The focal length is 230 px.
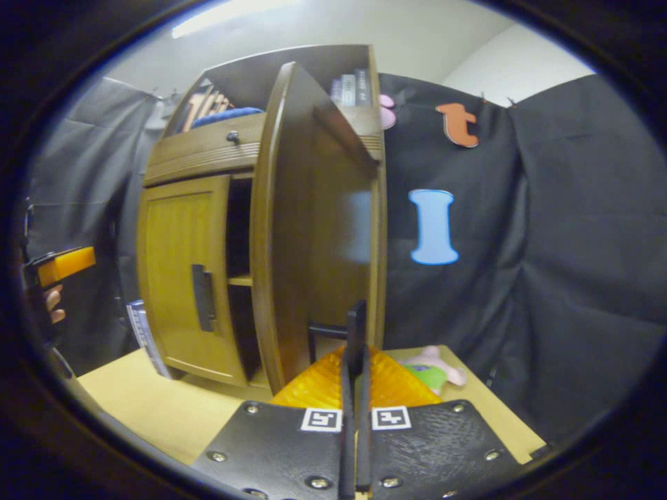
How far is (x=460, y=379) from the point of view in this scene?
408mm

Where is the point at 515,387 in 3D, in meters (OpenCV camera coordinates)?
(0.786, 0.700, 0.542)

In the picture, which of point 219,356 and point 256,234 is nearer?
point 256,234

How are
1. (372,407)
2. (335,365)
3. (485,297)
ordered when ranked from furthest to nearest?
(485,297)
(335,365)
(372,407)

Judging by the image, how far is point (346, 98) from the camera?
1.472ft

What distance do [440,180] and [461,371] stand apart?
0.721m

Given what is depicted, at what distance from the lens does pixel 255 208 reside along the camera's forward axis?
13.4cm

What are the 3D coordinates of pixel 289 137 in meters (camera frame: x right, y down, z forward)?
(-0.034, -0.093, 0.141)

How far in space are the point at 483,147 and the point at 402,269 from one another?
2.261ft

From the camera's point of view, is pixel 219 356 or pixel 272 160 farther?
pixel 219 356

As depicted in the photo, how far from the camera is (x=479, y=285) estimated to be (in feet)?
2.312

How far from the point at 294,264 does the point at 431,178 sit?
2.466ft

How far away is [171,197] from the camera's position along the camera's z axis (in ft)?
1.056

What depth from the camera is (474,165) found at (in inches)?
27.28

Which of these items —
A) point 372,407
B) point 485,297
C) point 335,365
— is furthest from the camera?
point 485,297

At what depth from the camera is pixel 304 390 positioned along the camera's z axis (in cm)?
8.4

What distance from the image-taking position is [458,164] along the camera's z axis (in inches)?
27.75

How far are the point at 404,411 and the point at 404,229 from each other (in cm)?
73.3

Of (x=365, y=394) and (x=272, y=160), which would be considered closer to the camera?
(x=365, y=394)

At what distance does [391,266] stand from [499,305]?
50.0 centimetres

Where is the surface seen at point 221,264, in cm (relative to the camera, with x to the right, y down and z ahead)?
(-19.3, 2.8, 35.0)

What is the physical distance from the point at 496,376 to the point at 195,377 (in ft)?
4.025

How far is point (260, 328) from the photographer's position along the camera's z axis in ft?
0.421
